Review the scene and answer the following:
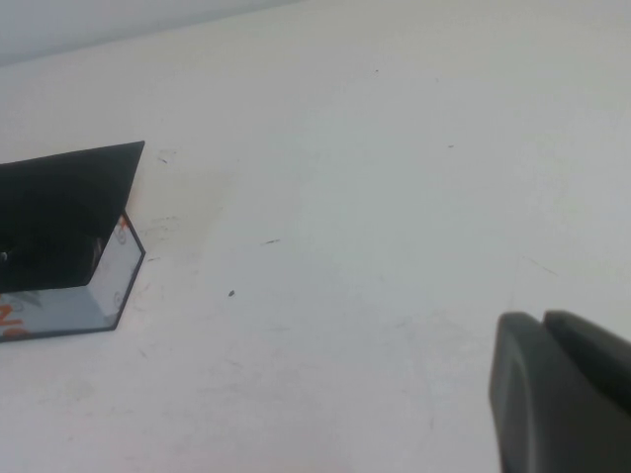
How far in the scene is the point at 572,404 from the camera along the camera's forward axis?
0.251ft

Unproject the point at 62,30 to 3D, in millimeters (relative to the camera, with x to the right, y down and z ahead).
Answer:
(-294, -240, 710)

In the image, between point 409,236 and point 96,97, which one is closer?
point 409,236

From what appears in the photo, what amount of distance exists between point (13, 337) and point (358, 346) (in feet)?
0.703

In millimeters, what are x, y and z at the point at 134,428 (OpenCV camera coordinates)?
(-89, 94, 293)

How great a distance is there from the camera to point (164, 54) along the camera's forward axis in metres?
0.680

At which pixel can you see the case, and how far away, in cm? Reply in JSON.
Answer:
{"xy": [68, 237], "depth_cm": 36.2}

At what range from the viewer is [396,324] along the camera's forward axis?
12.16 inches

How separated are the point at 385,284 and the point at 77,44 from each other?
564 mm

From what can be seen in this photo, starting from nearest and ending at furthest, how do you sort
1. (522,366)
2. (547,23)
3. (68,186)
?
(522,366) → (68,186) → (547,23)

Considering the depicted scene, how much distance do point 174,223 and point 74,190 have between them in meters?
0.069

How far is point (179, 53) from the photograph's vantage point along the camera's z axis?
26.52 inches

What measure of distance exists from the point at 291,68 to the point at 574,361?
0.531 m

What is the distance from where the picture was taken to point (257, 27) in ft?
2.265

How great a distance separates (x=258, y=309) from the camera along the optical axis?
341 mm

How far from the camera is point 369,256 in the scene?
0.355m

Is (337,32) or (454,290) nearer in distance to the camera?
(454,290)

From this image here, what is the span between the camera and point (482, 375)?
27.3cm
